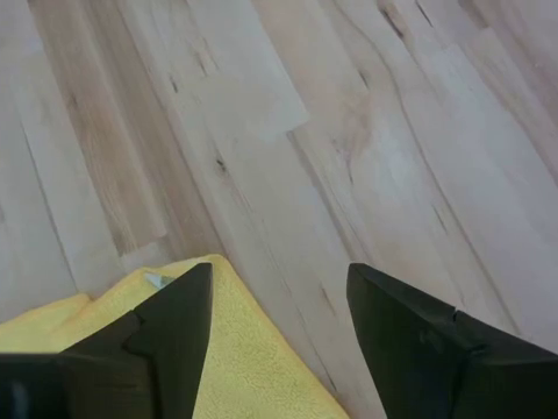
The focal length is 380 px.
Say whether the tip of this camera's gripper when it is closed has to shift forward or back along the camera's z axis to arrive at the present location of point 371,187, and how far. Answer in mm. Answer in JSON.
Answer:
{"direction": "forward", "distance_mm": 153}

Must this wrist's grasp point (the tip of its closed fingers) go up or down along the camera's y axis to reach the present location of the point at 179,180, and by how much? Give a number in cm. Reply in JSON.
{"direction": "up", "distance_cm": 4.1}

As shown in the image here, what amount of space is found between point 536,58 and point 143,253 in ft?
0.982

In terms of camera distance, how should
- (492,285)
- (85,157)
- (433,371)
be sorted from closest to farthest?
(433,371) → (492,285) → (85,157)

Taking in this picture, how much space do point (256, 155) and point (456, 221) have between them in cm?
14.0

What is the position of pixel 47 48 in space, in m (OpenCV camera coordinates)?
(-0.205, -0.143, 0.314)

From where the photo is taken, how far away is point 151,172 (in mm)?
286

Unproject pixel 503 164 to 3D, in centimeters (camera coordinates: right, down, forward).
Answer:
(14.2, -2.8, 25.3)

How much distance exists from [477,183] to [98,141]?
0.280 meters

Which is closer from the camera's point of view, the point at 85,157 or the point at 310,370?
the point at 310,370

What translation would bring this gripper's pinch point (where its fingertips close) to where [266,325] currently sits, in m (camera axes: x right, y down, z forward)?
(-0.009, 0.060, 0.149)

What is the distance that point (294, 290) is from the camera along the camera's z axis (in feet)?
0.856

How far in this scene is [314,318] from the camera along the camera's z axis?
257mm

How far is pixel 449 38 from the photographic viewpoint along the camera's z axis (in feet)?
0.878

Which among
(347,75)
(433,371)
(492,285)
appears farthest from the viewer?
(347,75)

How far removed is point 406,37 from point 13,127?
327mm

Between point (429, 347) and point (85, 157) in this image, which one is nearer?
point (429, 347)

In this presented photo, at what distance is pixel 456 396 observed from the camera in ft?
0.206

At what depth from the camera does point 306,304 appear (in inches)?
10.19

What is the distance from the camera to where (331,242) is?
262 mm

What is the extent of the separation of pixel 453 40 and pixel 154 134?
225 millimetres

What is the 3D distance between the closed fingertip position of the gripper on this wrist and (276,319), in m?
0.161

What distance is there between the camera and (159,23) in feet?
0.989

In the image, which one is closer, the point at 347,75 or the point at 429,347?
the point at 429,347

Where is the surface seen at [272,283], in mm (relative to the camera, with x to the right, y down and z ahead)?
(-5, 51, 263)

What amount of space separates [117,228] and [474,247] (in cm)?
25.1

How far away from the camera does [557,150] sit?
250 millimetres
